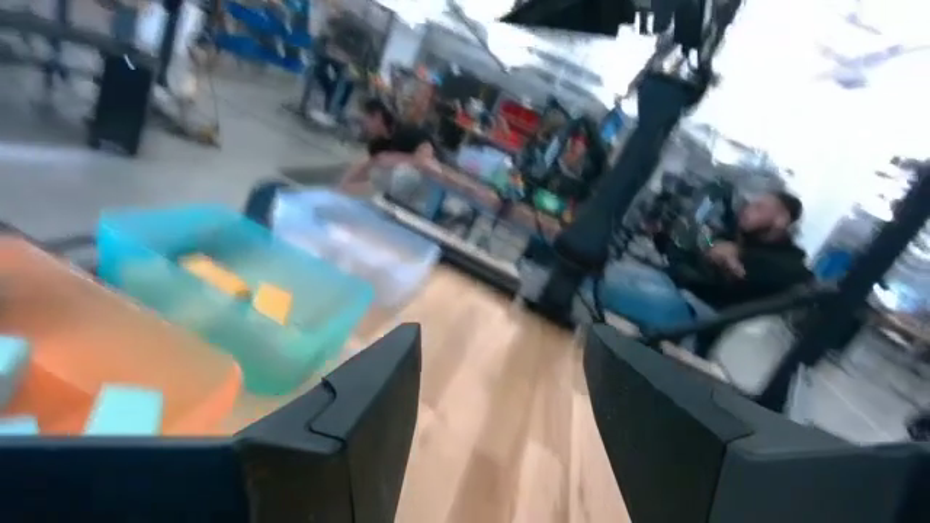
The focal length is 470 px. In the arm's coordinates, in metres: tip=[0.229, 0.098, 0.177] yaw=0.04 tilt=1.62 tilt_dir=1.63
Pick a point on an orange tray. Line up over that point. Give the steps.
Orange tray: at (102, 340)
Going straight down, the gripper lands: below the picture
Offset right in the picture ≈ -0.181 m
Offset up in the picture ≈ 0.152 m
Picture right, in the arm's axes = (cos(yaw), sin(yaw)) = (cos(0.04), sin(0.04)) = (0.999, 0.040)
Picture up, in the arm's axes = (-sin(yaw), cos(yaw)) = (-0.040, 0.999)
Move = offset right × picture right + offset up × picture up = -0.181 × (0.999, 0.040) + 0.152 × (-0.040, 0.999) = (-0.187, 0.145) m
Target = tip + move = (0.229, 0.098) + (-0.187, 0.145) = (0.042, 0.243) m
Length of the move = √((-0.187)² + 0.145²) = 0.237 m
Lined up already (within 0.02 m)? 0.237 ≥ 0.02, so no
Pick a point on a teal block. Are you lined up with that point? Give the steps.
Teal block: at (127, 406)
Going straight down, the gripper lands: below the picture
Offset right in the picture ≈ -0.140 m
Offset up in the picture ≈ 0.115 m
Picture right, in the arm's axes = (cos(yaw), sin(yaw)) = (cos(0.04), sin(0.04)) = (0.999, 0.040)
Picture up, in the arm's axes = (-sin(yaw), cos(yaw)) = (-0.040, 0.999)
Move = offset right × picture right + offset up × picture up = -0.140 × (0.999, 0.040) + 0.115 × (-0.040, 0.999) = (-0.144, 0.109) m
Target = tip + move = (0.229, 0.098) + (-0.144, 0.109) = (0.085, 0.207) m
Length of the move = √((-0.144)² + 0.109²) = 0.181 m
Lined up (within 0.02 m)? 0.181 ≥ 0.02, so no
